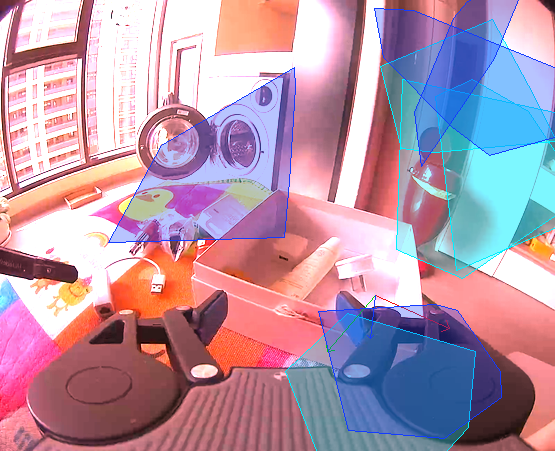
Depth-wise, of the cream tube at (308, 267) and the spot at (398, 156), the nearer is the cream tube at (308, 267).
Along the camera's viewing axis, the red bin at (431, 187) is 0.951 meters out.
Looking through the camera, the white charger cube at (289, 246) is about 0.329 meters away.
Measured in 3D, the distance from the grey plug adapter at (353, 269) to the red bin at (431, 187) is 0.898 meters.
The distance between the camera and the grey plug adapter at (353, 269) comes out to 0.286 meters.
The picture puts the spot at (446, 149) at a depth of 1.052 meters.
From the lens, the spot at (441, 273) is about 1.245 meters away.
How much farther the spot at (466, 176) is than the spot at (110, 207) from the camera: 0.776 meters.
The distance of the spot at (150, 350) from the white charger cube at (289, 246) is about 0.206 meters.
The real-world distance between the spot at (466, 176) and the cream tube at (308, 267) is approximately 1.405 meters.
